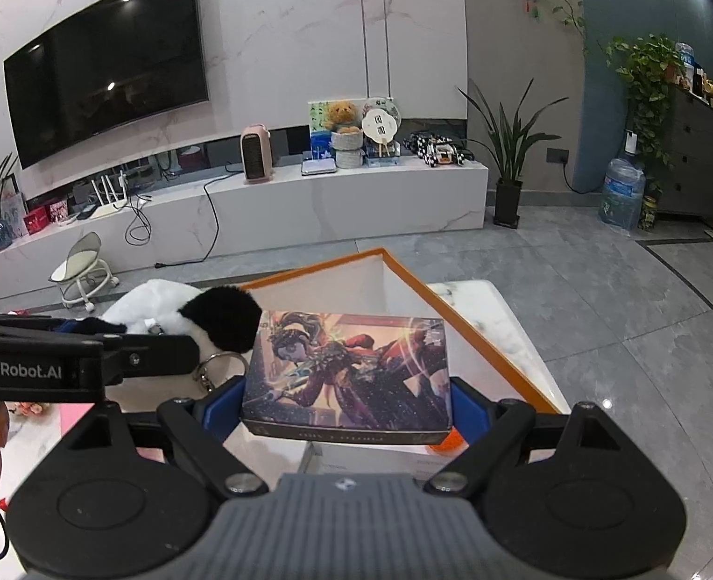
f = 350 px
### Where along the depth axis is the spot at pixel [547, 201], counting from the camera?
72.6 inches

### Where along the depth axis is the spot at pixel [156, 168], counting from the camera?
57.9 inches

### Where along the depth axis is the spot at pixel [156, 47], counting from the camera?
41.8 inches

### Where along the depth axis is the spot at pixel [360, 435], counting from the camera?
4.6 inches

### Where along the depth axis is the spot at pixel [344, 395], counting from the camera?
4.8 inches

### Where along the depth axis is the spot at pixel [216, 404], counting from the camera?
3.8 inches

